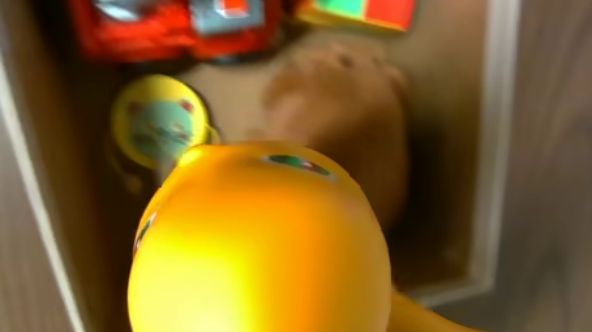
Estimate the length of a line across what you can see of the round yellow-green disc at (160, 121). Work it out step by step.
True span ≈ 5.3 cm
Edges: (119, 148), (200, 96)
Span in the image = √((200 − 119)² + (148 − 96)²) = 96 px
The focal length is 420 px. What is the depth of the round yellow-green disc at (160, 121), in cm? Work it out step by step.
Depth = focal length × true span ÷ span in the image = 420 × 5.3 ÷ 96 = 23.2 cm
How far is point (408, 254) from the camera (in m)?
0.23
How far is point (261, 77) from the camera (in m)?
0.24
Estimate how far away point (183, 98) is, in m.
0.23
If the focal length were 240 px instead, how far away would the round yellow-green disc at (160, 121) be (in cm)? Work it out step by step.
Depth = focal length × true span ÷ span in the image = 240 × 5.3 ÷ 96 = 13.2 cm
